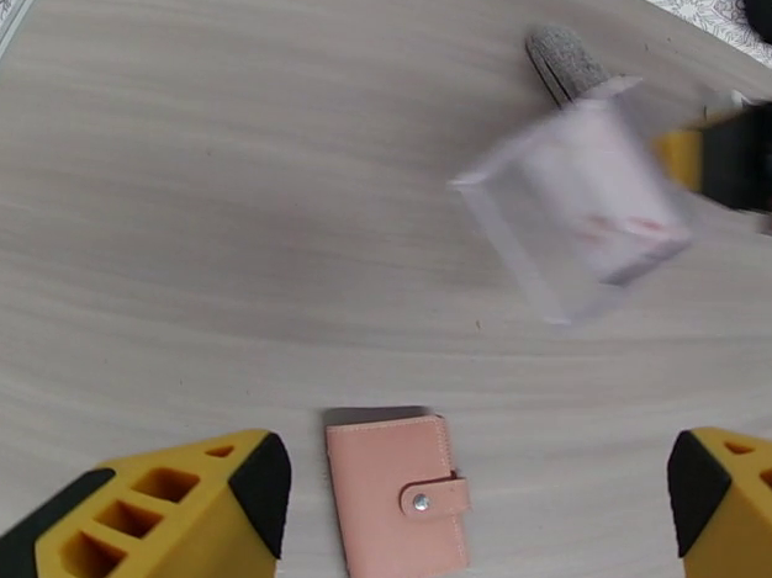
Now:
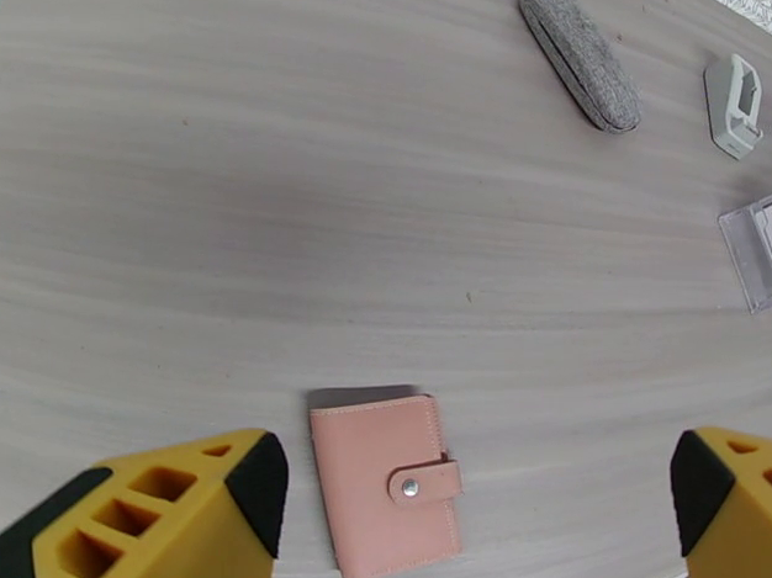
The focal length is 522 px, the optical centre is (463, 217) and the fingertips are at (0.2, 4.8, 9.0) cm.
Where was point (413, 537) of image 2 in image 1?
[423, 550]
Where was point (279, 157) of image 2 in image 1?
[297, 187]
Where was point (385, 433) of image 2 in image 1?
[397, 450]
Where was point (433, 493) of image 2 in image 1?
[442, 508]
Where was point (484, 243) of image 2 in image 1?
[492, 274]
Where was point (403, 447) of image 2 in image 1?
[415, 464]
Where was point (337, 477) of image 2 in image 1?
[350, 491]
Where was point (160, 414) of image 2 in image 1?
[181, 427]
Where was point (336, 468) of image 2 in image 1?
[349, 483]
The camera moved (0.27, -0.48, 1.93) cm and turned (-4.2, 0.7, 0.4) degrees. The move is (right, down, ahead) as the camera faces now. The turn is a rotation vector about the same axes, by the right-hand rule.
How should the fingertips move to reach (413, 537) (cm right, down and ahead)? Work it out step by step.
Match in image 1: (423, 550)
Lens distortion: too large to triangulate
Depth by eye ≈ 25.0 cm
Right of the camera ≈ -2.8 cm
Down from the camera ≈ 18.2 cm
Offset = (right, down, depth) - fingertips = (-2.8, 18.2, 25.0) - (0.2, 4.8, 9.0) = (-3.0, 13.4, 16.0) cm
Between the fingers? no
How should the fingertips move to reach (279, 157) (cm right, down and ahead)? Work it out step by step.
Match in image 1: (297, 187)
Lens distortion: too large to triangulate
Depth by eye ≈ 31.3 cm
Right of the camera ≈ -11.6 cm
Down from the camera ≈ -3.8 cm
Offset = (right, down, depth) - fingertips = (-11.6, -3.8, 31.3) - (0.2, 4.8, 9.0) = (-11.8, -8.6, 22.3) cm
Between the fingers? no
